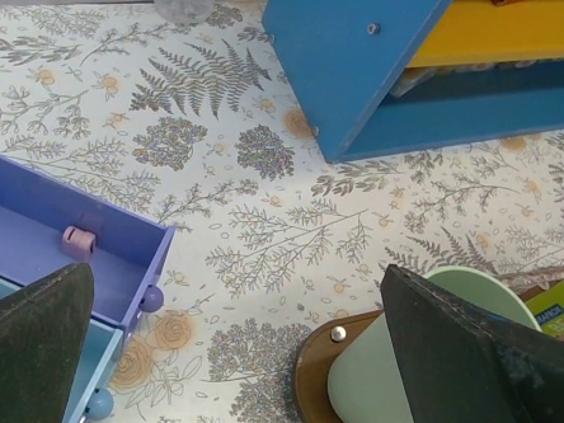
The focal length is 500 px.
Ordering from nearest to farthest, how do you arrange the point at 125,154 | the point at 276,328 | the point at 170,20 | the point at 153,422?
the point at 153,422 < the point at 276,328 < the point at 125,154 < the point at 170,20

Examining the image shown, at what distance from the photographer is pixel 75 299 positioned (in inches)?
5.11

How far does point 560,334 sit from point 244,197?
0.859ft

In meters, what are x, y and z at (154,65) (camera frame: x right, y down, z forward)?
(-0.127, -0.146, 0.490)

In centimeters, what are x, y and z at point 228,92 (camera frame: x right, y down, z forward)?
(-5.5, -12.0, 50.2)

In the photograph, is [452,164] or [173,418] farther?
[452,164]

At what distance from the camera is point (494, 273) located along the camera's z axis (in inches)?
19.44

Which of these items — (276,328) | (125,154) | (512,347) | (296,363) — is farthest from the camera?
(125,154)

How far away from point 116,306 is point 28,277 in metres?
0.07

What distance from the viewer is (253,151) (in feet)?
1.56

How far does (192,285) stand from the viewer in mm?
390

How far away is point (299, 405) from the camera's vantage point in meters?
0.35

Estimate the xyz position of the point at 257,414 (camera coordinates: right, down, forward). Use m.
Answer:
(-0.018, 0.147, 0.358)

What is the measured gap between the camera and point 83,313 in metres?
0.14

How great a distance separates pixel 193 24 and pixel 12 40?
0.18 metres

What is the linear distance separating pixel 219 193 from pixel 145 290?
157mm

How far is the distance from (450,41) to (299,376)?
0.29 meters

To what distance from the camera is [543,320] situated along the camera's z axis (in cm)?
34.9

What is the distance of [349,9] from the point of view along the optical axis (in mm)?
423

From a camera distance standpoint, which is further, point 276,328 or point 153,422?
point 276,328

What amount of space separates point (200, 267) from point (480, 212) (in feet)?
0.99

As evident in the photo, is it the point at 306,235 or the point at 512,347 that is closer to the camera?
the point at 512,347

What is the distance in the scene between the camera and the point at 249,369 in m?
0.37
